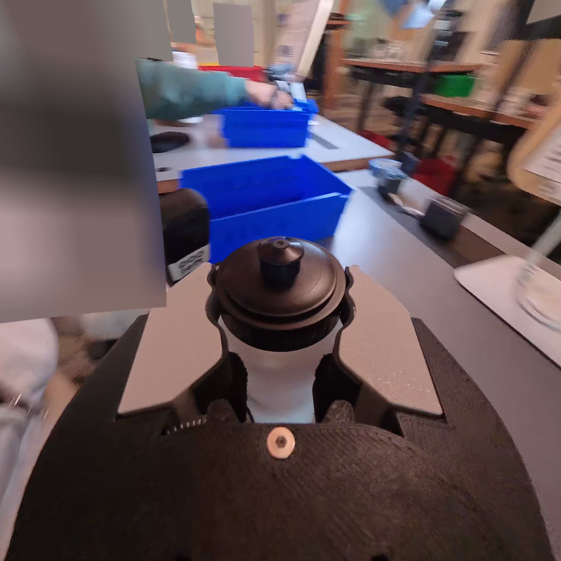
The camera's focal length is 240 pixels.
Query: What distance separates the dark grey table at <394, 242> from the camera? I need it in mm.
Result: Approximately 481 millimeters.
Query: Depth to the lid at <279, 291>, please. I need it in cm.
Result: It's roughly 10.6 centimeters from the lens.
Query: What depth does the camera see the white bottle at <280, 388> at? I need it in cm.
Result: Maybe 27.9 centimeters.
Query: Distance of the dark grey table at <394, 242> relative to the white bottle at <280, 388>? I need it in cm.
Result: Approximately 37.1 centimeters.
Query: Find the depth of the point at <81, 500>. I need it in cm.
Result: It's about 4.4 centimeters away.
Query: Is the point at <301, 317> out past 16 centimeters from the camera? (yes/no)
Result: No
